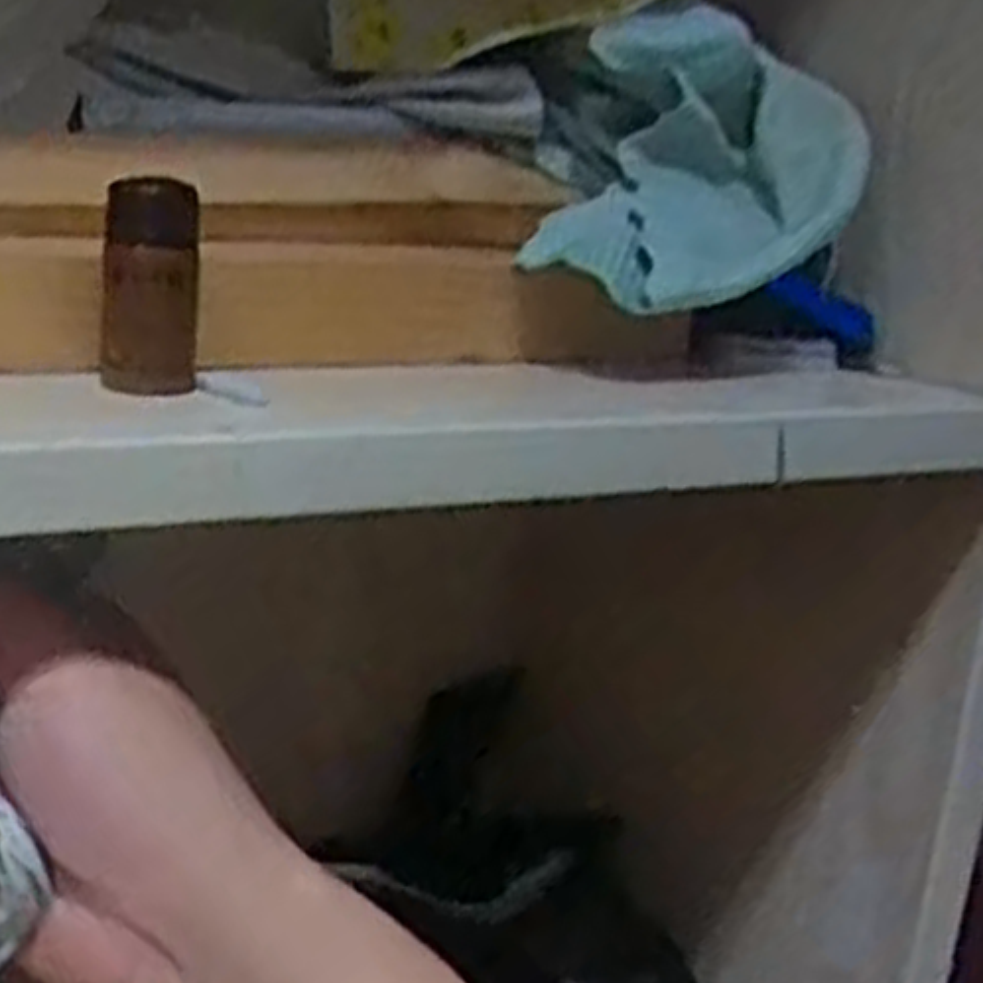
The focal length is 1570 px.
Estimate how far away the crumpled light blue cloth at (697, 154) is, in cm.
44.6
